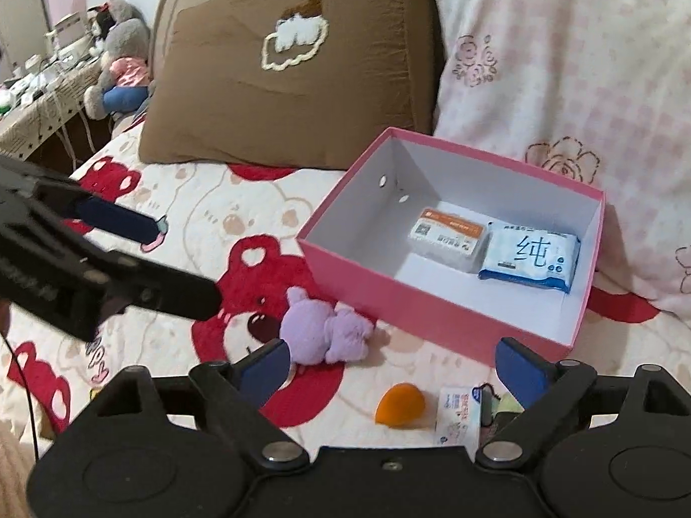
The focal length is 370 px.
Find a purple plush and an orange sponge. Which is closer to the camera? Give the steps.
Purple plush: at (317, 333), depth ≈ 38.6 cm
Orange sponge: at (400, 406), depth ≈ 34.0 cm
Compare the depths: 34.0 < 38.6
Closer: orange sponge
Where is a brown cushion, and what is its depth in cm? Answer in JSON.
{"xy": [319, 100], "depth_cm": 49.7}
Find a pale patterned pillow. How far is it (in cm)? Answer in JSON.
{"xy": [587, 67], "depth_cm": 32.6}
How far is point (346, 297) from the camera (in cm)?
42.0
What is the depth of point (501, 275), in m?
0.428
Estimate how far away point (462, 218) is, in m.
0.459
